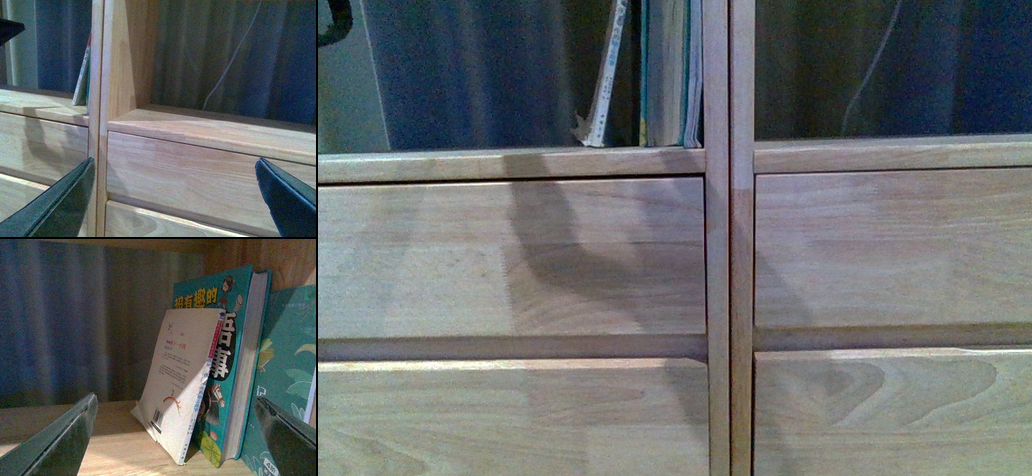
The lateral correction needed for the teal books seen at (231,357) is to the right.
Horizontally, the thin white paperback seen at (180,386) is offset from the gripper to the right.
